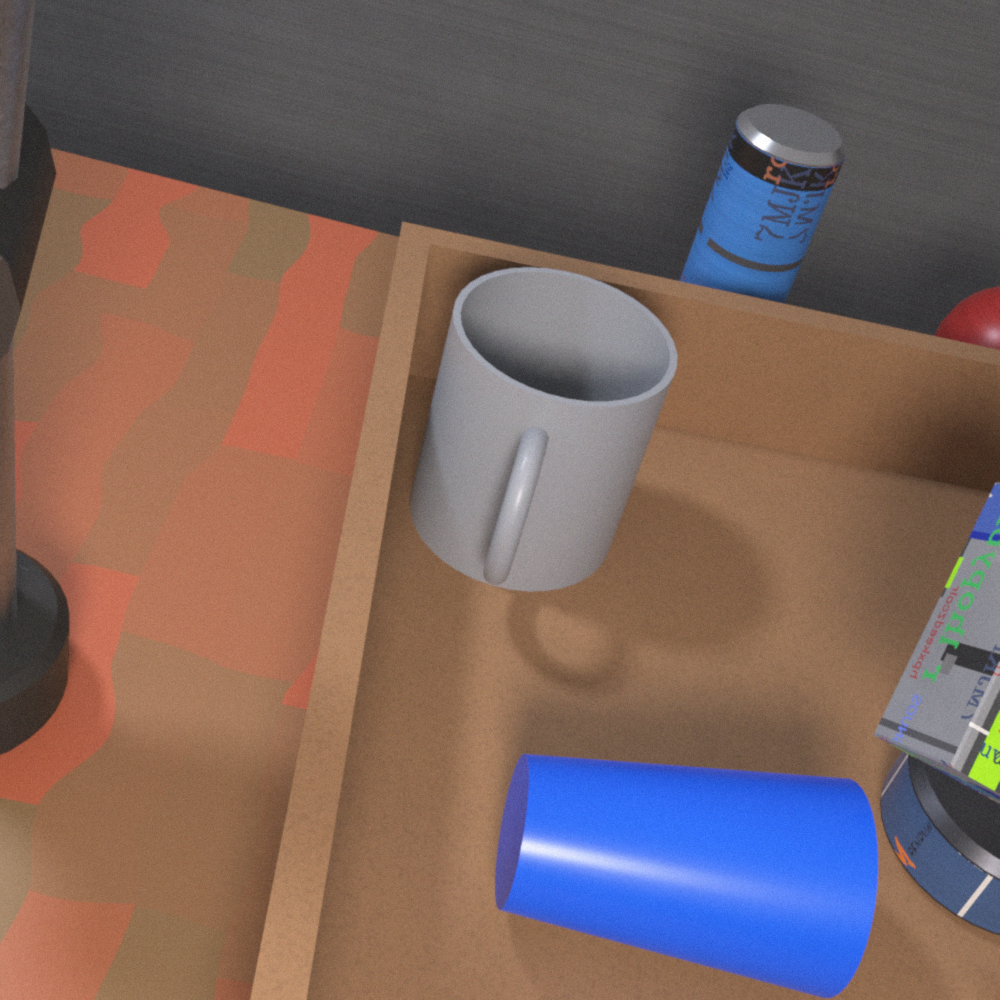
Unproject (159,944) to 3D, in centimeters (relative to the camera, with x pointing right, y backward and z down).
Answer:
(-10.5, -43.4, 13.6)

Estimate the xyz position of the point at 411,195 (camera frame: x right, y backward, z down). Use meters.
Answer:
(-0.067, -1.075, -0.232)

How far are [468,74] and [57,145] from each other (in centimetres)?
32.8

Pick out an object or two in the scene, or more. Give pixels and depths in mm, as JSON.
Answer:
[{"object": "can", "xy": [765, 202], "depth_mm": 651}, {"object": "mug", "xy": [536, 428], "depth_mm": 521}]

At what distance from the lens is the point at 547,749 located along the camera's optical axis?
0.519 metres

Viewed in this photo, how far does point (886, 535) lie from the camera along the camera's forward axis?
657 mm

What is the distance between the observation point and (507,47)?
99.1 cm

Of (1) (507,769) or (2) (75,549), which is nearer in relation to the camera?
(1) (507,769)

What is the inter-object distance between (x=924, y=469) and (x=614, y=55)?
43.5 cm

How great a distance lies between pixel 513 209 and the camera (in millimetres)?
1072

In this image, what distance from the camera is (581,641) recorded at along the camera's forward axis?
564 mm

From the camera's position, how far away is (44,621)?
0.472 m

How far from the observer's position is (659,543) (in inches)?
24.35

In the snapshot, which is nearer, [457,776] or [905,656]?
[457,776]

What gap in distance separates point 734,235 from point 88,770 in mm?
381

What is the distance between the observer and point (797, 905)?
1.389 ft

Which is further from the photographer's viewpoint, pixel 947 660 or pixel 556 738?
pixel 556 738

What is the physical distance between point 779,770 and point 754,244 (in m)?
0.258
